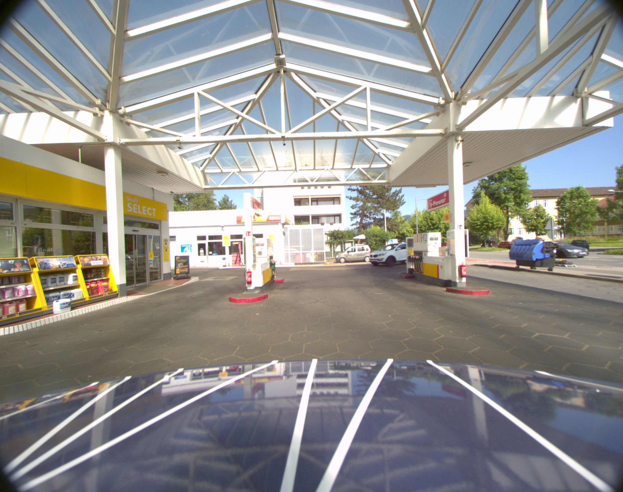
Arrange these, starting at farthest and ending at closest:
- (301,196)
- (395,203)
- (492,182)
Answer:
(492,182) → (301,196) → (395,203)

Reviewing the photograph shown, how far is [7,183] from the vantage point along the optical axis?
520cm

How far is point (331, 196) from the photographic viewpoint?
103 ft

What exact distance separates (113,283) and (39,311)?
192cm

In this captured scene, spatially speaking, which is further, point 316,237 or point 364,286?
point 316,237

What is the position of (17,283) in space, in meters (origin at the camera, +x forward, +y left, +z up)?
(5.12, 6.59, -0.83)

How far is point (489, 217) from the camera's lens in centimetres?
3207

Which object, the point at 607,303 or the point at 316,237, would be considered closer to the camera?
the point at 607,303

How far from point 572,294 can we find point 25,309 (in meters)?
14.2

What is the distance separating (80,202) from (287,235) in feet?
45.2

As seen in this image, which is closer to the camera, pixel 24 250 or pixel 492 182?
pixel 24 250

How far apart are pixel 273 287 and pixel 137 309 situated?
452cm

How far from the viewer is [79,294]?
6129mm

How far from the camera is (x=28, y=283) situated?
5.21m

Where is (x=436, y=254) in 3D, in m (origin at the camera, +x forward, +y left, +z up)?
(8.45, -4.79, -0.34)

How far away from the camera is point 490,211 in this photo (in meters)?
33.7

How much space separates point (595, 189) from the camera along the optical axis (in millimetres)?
61065

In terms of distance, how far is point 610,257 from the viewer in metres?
18.2

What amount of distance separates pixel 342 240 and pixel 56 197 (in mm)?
20553

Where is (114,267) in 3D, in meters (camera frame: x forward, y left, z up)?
(7.10, 6.15, -0.68)

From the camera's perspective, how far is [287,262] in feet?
64.9

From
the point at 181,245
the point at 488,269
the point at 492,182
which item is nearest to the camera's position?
the point at 488,269

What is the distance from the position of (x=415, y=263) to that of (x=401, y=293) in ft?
8.25
